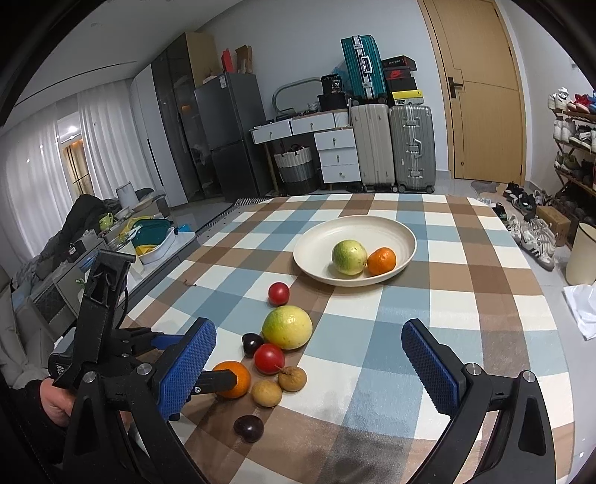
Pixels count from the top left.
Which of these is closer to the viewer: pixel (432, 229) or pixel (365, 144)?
Pixel (432, 229) is nearer.
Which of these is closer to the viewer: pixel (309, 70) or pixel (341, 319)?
Pixel (341, 319) is nearer.
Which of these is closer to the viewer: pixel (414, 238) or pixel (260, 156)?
Pixel (414, 238) is nearer.
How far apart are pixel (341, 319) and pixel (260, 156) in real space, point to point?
Approximately 2295 millimetres.
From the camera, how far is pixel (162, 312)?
Its depth is about 336 millimetres.
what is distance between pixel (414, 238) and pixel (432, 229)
About 98 millimetres apart.
